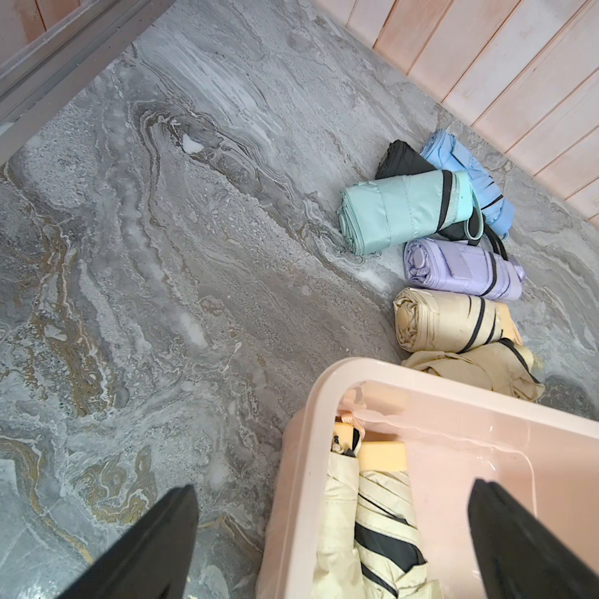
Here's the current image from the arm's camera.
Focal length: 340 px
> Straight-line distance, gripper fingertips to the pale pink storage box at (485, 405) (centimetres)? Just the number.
14.6
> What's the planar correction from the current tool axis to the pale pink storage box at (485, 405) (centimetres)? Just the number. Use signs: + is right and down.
(9.3, 5.6)
